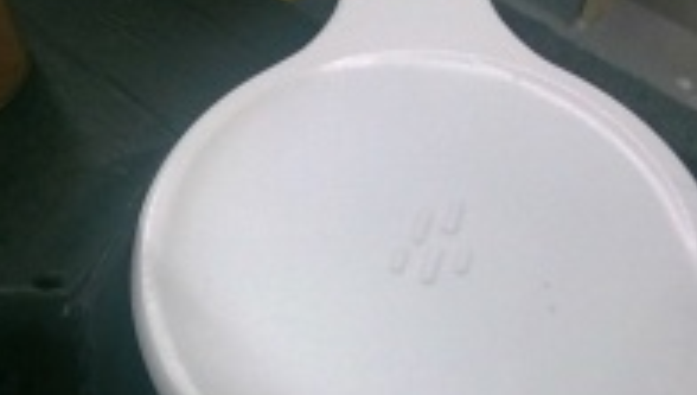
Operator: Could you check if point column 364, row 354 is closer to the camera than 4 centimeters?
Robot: no
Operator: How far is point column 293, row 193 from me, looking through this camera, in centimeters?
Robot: 8.7 centimeters
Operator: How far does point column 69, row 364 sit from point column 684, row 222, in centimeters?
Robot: 6.5 centimeters
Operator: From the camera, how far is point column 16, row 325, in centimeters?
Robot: 7.4 centimeters
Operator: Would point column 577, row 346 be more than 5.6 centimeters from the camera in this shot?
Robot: yes
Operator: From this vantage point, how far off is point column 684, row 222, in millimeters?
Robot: 84 millimeters
